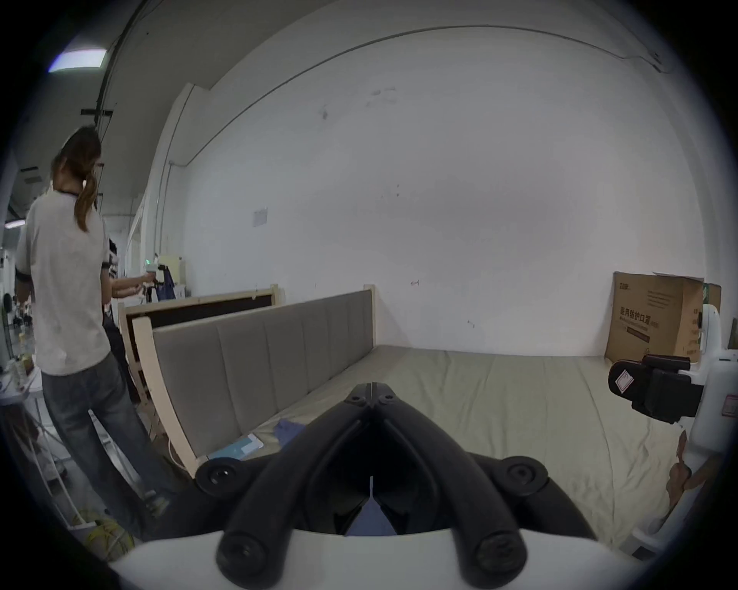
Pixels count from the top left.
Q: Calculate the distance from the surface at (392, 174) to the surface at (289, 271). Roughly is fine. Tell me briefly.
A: The 3D distance between the surface at (392, 174) and the surface at (289, 271) comes to 105 centimetres.
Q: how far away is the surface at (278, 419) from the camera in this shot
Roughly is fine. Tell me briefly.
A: The depth of the surface at (278, 419) is 59 centimetres.
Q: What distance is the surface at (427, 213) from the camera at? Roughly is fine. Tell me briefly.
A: The surface at (427, 213) sits 117 centimetres from the camera.
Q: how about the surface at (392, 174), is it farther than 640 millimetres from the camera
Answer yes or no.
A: yes
